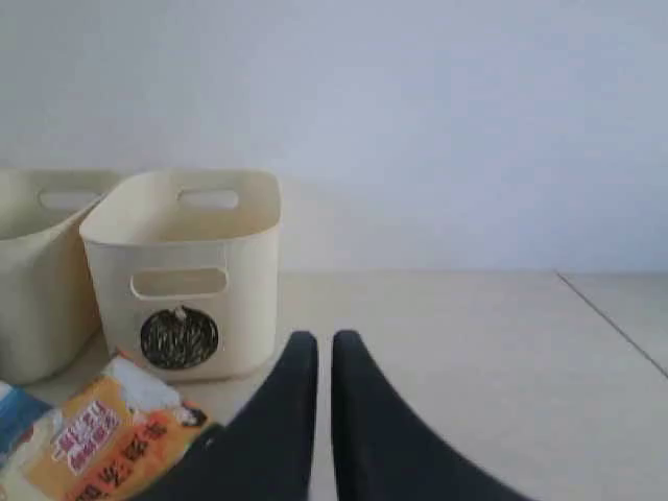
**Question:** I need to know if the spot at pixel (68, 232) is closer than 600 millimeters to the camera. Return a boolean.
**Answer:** True

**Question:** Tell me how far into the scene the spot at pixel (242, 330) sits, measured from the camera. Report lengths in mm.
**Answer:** 470 millimeters.

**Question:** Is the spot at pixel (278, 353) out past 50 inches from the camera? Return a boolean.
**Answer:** False

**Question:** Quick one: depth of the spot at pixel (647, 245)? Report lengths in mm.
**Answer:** 697 millimeters.

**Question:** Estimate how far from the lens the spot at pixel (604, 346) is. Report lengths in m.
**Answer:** 0.549 meters.

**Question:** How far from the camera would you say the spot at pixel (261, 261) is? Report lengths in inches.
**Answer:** 17.9 inches.

